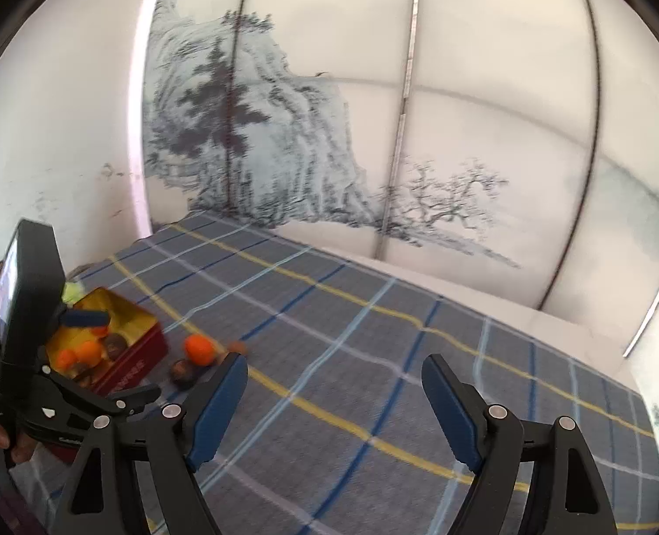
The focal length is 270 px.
Relative to the camera, the orange @ column 198, row 349 sits at a depth of 27.8 cm.
Of the tin @ column 131, row 367 and pixel column 159, row 316, the more remote from the camera is pixel column 159, row 316.
The actual distance between the tin @ column 131, row 367 and the orange @ column 198, row 349 is close to 9.1 cm.
The camera is separated from pixel column 217, row 84 by 63.8 cm.
Straight-line distance, pixel column 326, row 306 to pixel column 306, row 300: 3.5 cm.
Looking through the camera, pixel column 326, row 306 is about 43.6 cm away.
